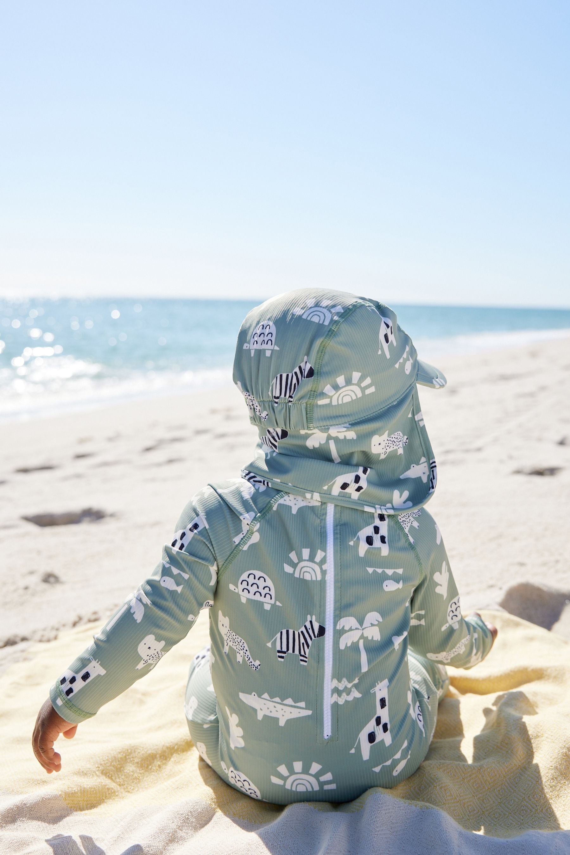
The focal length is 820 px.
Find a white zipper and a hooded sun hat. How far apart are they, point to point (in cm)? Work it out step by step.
White zipper: pixel (328, 620), depth ≈ 72.8 cm
Hooded sun hat: pixel (336, 401), depth ≈ 71.3 cm
Gap in the image plane ≈ 19.3 cm
Depth gap = 72.8 − 71.3 = 1.5 cm
Distance = √(gap in the image plane² + depth gap²) = √(19.3² + 1.5²) = 19.4 cm
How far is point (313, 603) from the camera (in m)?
0.73
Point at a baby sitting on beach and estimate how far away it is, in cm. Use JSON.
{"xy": [302, 571], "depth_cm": 72.6}
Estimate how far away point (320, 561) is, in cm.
72.4
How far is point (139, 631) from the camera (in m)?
0.73
